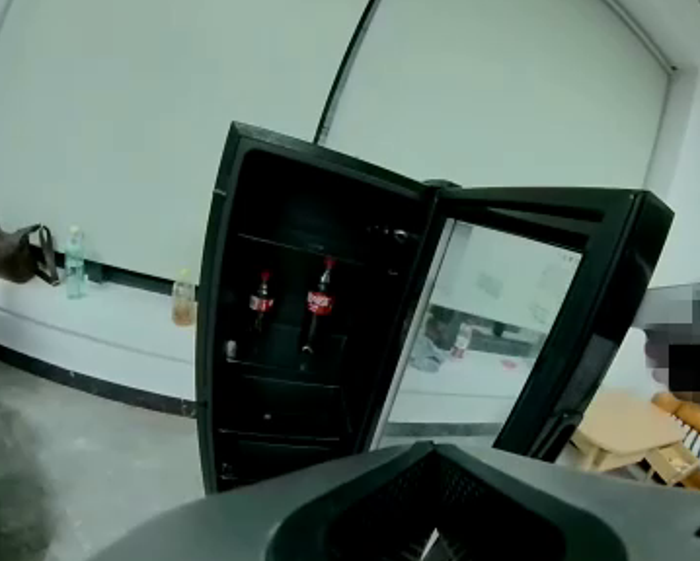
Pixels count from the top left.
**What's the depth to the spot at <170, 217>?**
1087 millimeters

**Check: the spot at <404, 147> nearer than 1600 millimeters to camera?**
yes

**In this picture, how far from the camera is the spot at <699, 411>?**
925 millimeters

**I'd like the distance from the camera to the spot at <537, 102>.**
1034 millimeters

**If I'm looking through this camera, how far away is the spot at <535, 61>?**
976 millimeters

